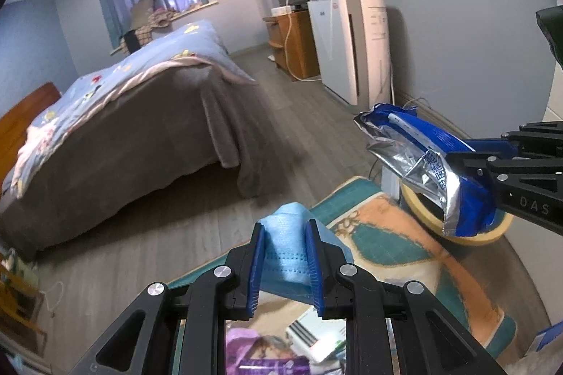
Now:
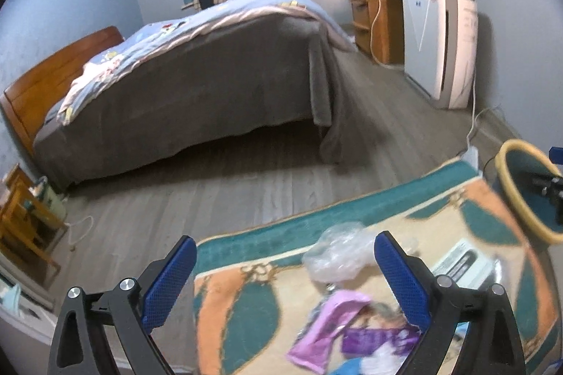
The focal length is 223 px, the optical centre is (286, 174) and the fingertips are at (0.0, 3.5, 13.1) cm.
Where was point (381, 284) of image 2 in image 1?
[272, 320]
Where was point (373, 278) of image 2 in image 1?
[263, 316]
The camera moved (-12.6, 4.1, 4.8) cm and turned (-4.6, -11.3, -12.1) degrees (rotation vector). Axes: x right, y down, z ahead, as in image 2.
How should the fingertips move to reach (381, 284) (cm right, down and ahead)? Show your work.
Match in image 1: (272, 320)
Lens distortion: too large to triangulate
Depth by eye ≈ 23.6 cm
Right of the camera ≈ 11.9 cm
Down from the camera ≈ 13.8 cm
Offset = (right, down, depth) - fingertips = (11.9, 13.8, 23.6) - (0.0, 3.5, 13.1) = (11.9, 10.3, 10.5) cm
Between the fingers? no
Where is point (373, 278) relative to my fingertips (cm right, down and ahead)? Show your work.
Match in image 1: (263, 316)
Lens distortion: too large to triangulate
Depth by eye ≈ 24.4 cm
Right of the camera ≈ 10.9 cm
Down from the camera ≈ 13.2 cm
Offset = (right, down, depth) - fingertips = (10.9, 13.2, 24.4) - (0.0, 3.5, 13.1) = (10.9, 9.7, 11.3) cm
Between the fingers? no
